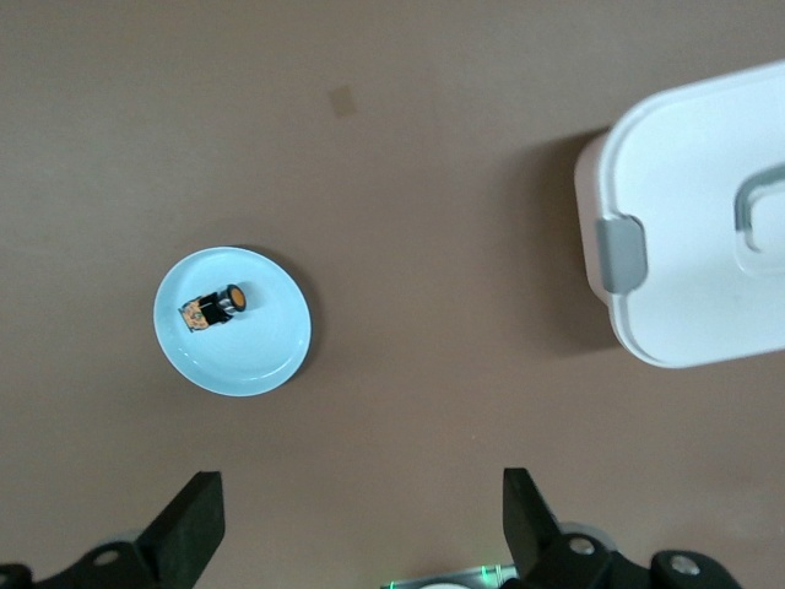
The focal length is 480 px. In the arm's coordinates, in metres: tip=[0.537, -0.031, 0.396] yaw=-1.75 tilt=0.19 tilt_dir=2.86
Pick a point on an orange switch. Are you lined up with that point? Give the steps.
Orange switch: at (217, 306)
Spot straight below the gripper: (393, 256)
Gap right in the image: about -0.201 m
Gap up in the image: about -0.048 m
Image right, in the arm's axes = (cos(yaw), sin(yaw)) = (cos(-1.75), sin(-1.75)) = (-0.178, -0.984)
Image up, in the arm's axes = (-sin(yaw), cos(yaw)) = (0.984, -0.178)
Move = gap right * image right + gap up * image up = -0.201 * (-0.178, -0.984) + (-0.048) * (0.984, -0.178) = (-0.011, 0.206) m
Goal = tip + move = (0.537, -0.031) + (-0.011, 0.206) = (0.526, 0.175) m
Distance to move = sqrt((-0.011)^2 + 0.206^2) = 0.206 m
Lined up (within 0.02 m)? 0.206 >= 0.02, so no
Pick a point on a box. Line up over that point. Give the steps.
Box: at (699, 246)
Spot straight below the gripper: (393, 256)
Gap right in the image: about 0.261 m
Gap up in the image: about 0.034 m
Image right, in the arm's axes = (cos(yaw), sin(yaw)) = (cos(-1.75), sin(-1.75)) = (-0.178, -0.984)
Image up, in the arm's axes = (-sin(yaw), cos(yaw)) = (0.984, -0.178)
Move = gap right * image right + gap up * image up = 0.261 * (-0.178, -0.984) + 0.034 * (0.984, -0.178) = (-0.013, -0.263) m
Goal = tip + move = (0.537, -0.031) + (-0.013, -0.263) = (0.524, -0.294) m
Distance to move = sqrt((-0.013)^2 + (-0.263)^2) = 0.263 m
Lined up already (within 0.02 m)? 0.263 >= 0.02, so no
